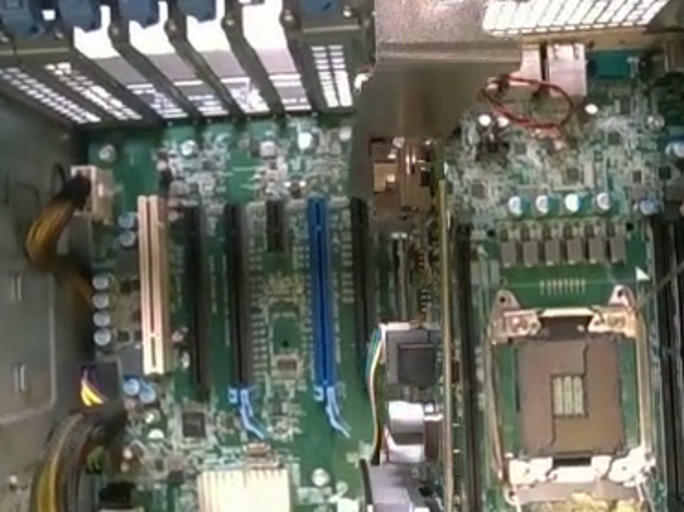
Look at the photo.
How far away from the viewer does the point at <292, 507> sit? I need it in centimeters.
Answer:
34.8 centimeters
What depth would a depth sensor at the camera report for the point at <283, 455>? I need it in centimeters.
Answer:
35.2 centimeters
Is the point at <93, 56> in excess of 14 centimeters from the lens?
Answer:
yes
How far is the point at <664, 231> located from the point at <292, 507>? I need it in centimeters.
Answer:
22.2 centimeters
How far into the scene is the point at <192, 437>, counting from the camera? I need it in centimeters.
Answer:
35.5 centimeters
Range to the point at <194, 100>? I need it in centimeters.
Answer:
33.5 centimeters
